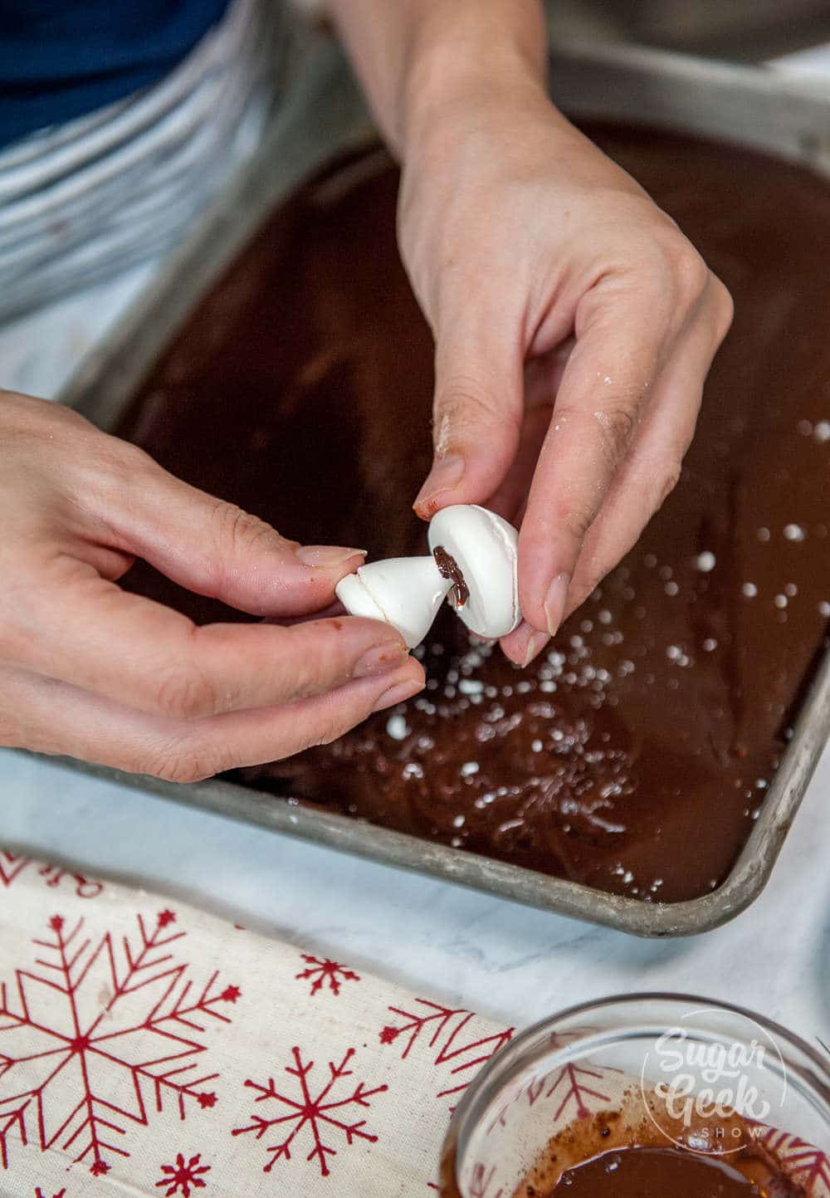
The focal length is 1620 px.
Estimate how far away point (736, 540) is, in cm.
46.9
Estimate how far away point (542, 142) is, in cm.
45.9
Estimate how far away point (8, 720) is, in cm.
40.4
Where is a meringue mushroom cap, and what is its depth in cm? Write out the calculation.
Position in the image: (481, 565)
Endpoints: (461, 503), (505, 635)
Size in the image = √((505 - 461)² + (635 - 503)²) = 139 px
True size ≈ 3.4 cm
Distance from the camera = focal length · true size / size in the image = 1620 · 3.4 / 139 = 39.6 cm
